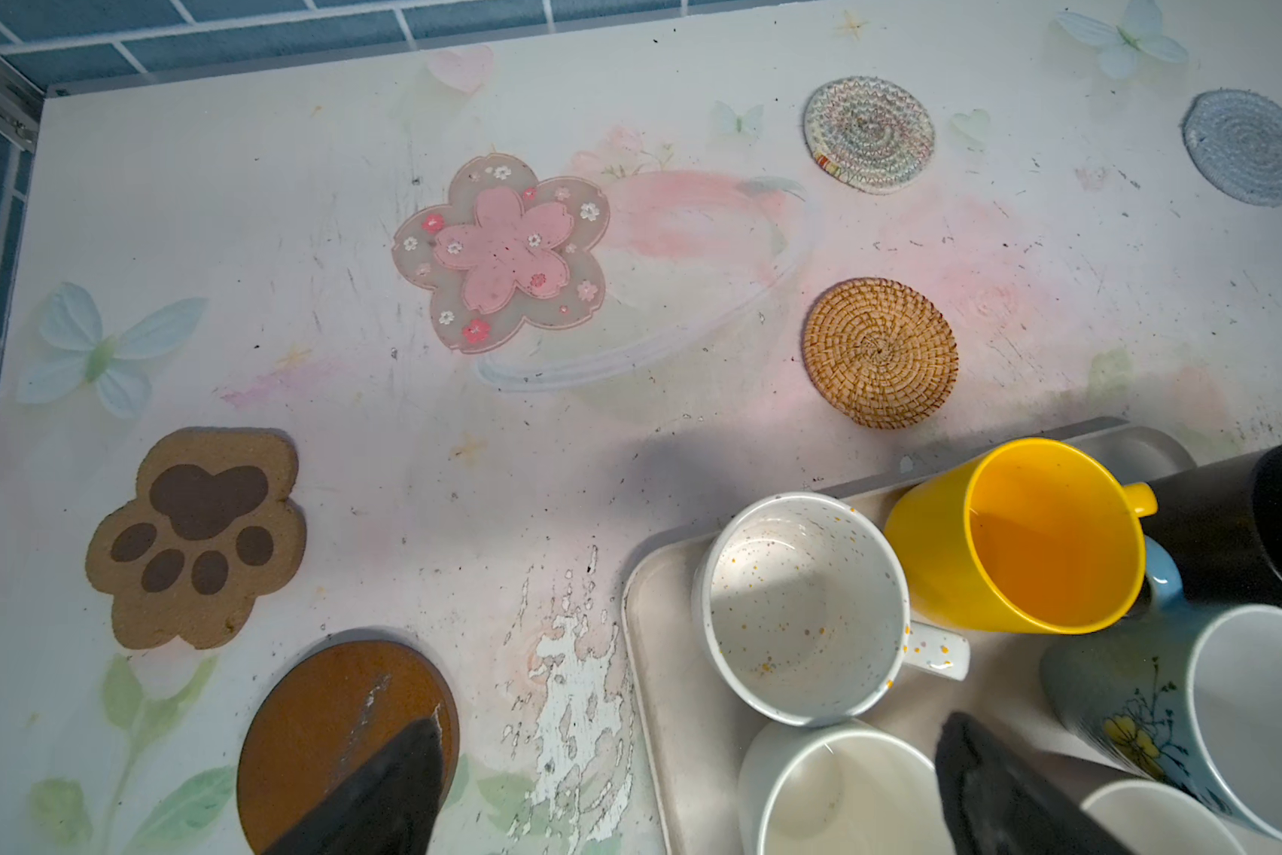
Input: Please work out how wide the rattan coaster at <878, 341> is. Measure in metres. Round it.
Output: It measures about 0.11 metres.
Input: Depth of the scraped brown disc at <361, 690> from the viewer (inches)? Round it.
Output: I'd estimate 11 inches.
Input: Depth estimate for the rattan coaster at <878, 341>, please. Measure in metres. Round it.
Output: Estimated at 0.35 metres.
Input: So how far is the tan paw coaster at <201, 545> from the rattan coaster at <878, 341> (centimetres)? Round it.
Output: That's roughly 44 centimetres.
